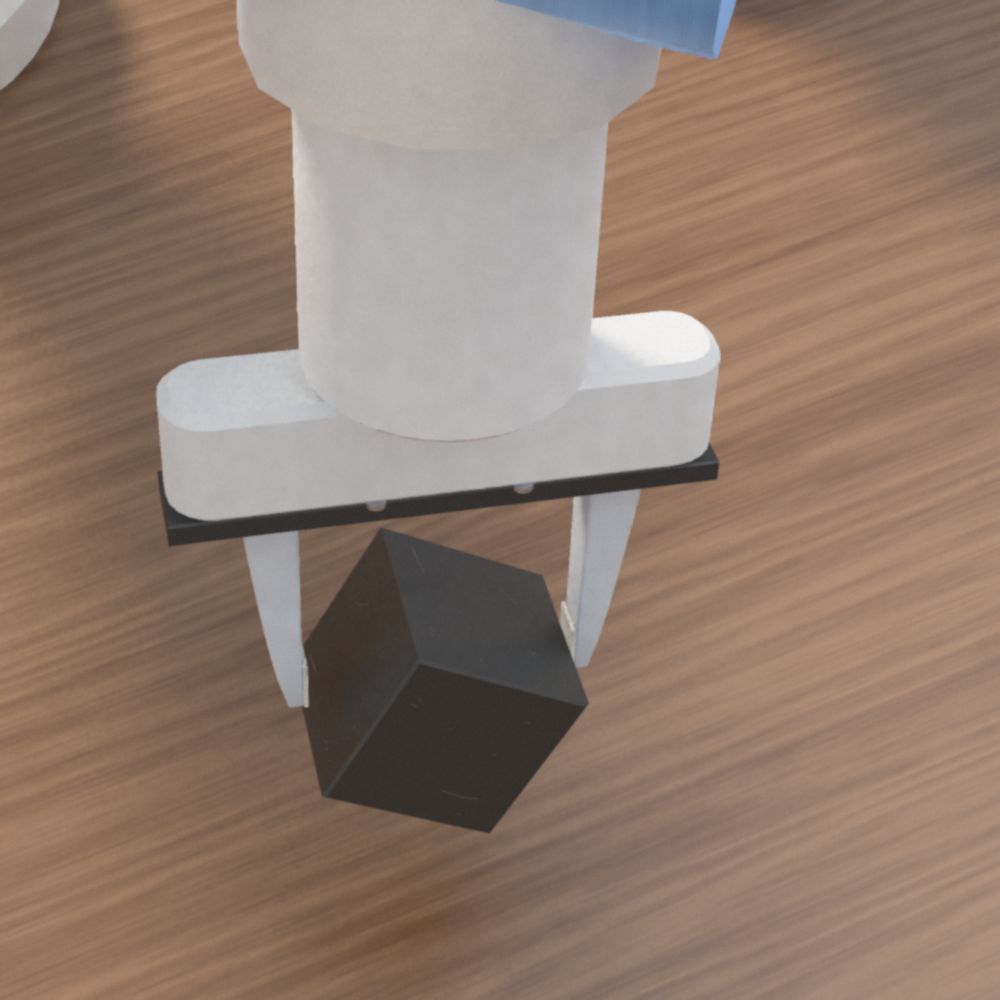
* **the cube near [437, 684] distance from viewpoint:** 19.3 inches.
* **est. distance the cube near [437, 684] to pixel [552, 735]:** 1.5 inches.
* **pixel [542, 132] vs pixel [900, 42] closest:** Pixel [542, 132].
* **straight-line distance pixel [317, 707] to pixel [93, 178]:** 10.9 inches.
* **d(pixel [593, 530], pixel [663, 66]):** 12.4 inches.
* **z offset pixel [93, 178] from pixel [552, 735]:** 8.4 inches.
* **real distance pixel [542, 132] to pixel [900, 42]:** 16.7 inches.
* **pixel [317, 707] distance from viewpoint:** 20.6 inches.
